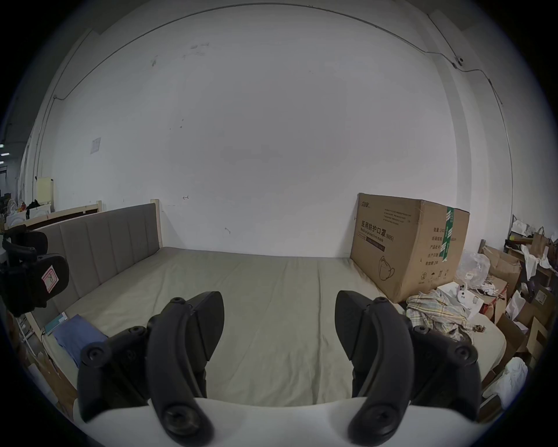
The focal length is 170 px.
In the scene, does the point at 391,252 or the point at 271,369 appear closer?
the point at 271,369

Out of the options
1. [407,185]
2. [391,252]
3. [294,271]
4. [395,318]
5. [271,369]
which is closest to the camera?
[395,318]

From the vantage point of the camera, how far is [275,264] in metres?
1.015

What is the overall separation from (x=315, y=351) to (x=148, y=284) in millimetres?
788

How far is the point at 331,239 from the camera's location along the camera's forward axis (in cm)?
116.3

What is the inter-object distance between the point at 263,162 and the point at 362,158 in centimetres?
70.7

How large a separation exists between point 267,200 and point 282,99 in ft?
2.408

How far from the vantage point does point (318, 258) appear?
1146 mm

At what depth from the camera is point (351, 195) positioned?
43.33 inches

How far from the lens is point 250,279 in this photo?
819 millimetres

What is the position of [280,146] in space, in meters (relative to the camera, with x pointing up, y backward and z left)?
(0.512, -1.023, -0.012)

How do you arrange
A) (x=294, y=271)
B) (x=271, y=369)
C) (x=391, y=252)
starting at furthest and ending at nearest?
(x=294, y=271) → (x=391, y=252) → (x=271, y=369)

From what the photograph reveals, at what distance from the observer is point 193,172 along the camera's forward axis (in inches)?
40.92

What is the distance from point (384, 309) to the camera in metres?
0.066

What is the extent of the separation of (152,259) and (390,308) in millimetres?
1229

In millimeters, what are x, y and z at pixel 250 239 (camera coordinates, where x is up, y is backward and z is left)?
(-113, -1146, 196)

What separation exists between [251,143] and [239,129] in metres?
0.135

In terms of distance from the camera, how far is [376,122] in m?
0.967

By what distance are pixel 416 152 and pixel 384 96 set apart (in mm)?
545

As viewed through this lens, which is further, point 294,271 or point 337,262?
point 337,262

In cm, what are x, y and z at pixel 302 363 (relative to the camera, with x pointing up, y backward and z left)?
(-39.5, -35.3, -6.8)

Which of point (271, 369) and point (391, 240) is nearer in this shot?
point (271, 369)

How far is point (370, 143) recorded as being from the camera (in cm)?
100.5
